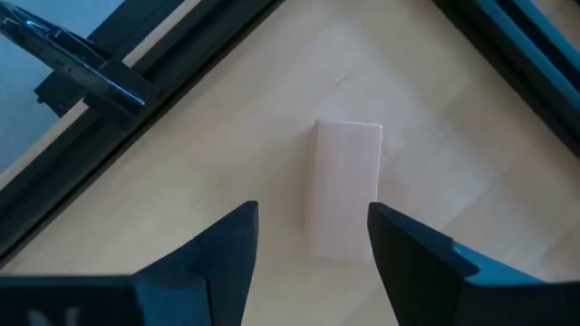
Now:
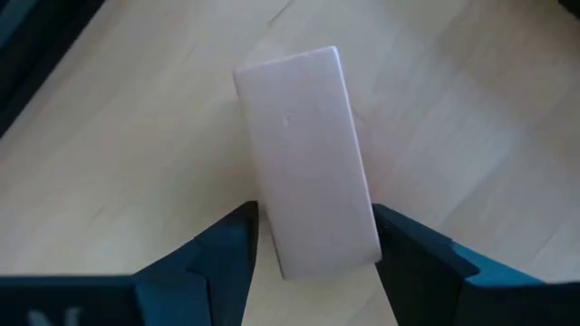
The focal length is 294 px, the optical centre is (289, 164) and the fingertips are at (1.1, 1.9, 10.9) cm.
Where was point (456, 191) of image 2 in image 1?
[449, 210]
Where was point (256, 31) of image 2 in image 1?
[327, 88]
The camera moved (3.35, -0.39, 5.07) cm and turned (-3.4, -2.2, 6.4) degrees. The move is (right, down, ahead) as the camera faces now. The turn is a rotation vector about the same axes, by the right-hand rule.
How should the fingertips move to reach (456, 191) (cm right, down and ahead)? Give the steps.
In image 1: (449, 210)
Lens distortion: small, but the point shifts too little to triangulate reliably
Depth ~ 10.6 cm
Right of the camera = (x - centre x) * depth / focal length = (456 - 289) * 10.6 / 294 = 6.0 cm
Down from the camera = (y - centre y) * depth / focal length = (191 - 164) * 10.6 / 294 = 1.0 cm
Offset = (right, down, depth) - fingertips = (6.0, 1.0, 10.6) - (1.1, 1.9, 10.9) = (4.9, -0.9, -0.3) cm
Would the fingertips close on that exact spot? no
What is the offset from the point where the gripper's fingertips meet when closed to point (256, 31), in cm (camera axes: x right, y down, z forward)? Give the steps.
In image 1: (327, 88)
Lens distortion: small
Corrected for the turn = (327, 88) rotated by (3.4, 2.2, -6.4) degrees = (329, 64)
Disparity in x = 329 - 256 = 73 px
Pixels from centre = 329 - 289 = 40 px
Depth = (focal length * move right - pixels from centre * move ahead) / disparity = (294 * 3.35 - 40 * 5.07) / 73 = (984.9 - 202.8) / 73 = 782.1 / 73 = 10.7 cm
Right of the camera = (x - centre x) * depth / focal length = (256 - 289) * 10.7 / 294 = -1.2 cm
Down from the camera = (y - centre y) * depth / focal length = (31 - 164) * 10.7 / 294 = -4.8 cm
Offset = (right, down, depth) - fingertips = (-1.2, -4.8, 10.7) - (1.1, 1.9, 10.9) = (-2.3, -6.7, -0.2) cm
Would the fingertips close on that exact spot? no
